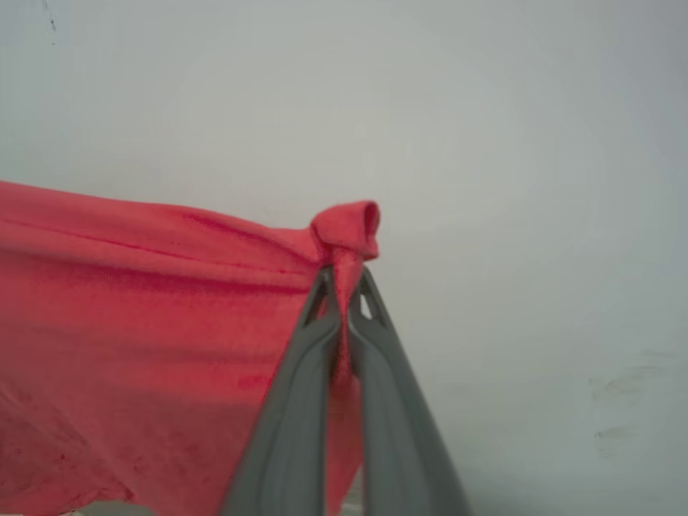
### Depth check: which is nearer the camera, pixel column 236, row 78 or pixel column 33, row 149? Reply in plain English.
Pixel column 236, row 78 is nearer.

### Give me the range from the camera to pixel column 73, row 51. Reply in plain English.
I'd say 34.7 cm.

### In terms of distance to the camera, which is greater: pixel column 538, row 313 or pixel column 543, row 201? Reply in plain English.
Probably pixel column 538, row 313.

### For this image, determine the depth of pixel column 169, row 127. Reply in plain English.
About 36.7 cm.

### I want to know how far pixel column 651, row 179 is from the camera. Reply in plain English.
Approximately 31.8 cm.

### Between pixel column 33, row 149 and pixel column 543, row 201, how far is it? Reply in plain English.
I get 57.5 cm.

